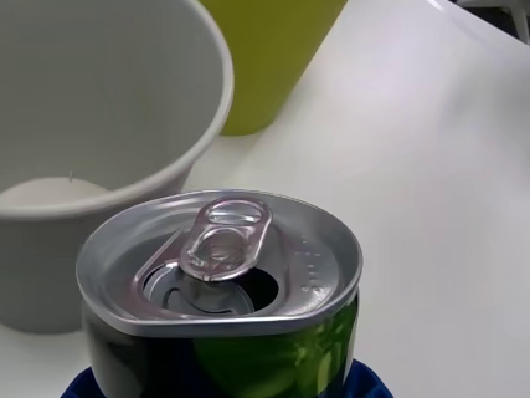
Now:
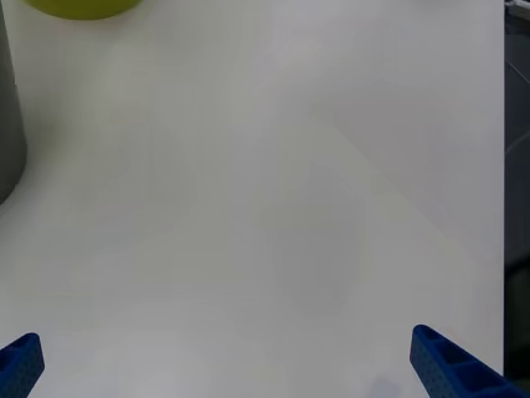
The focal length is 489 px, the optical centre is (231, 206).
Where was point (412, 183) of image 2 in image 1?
[499, 371]
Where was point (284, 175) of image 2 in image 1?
[380, 336]
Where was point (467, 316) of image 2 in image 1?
out of view
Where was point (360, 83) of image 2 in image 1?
[461, 252]
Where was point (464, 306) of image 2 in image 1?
out of view
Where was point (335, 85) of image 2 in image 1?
[438, 249]
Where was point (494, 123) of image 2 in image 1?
out of view
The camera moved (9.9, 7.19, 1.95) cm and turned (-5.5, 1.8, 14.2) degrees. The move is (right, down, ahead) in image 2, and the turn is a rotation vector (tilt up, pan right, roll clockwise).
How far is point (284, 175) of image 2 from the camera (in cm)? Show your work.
Same point in image 1: (380, 336)
Lens distortion: small
Corrected for the turn = (380, 336) rotated by (5.5, -1.8, -14.2) degrees = (382, 249)
Parallax in x = 382 - 284 = 98 px
Pixels from centre = 382 - 231 = 151 px
Depth = (focal length * move right - pixels from centre * move ahead) / parallax = (489 * 9.9 - 151 * 1.95) / 98 = (4841.1 - 294.45) / 98 = 4546.65 / 98 = 46.4 cm
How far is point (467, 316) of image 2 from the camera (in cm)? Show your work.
Same point in image 1: out of view, so can't triangulate
Depth by eye ≈ 41.9 cm
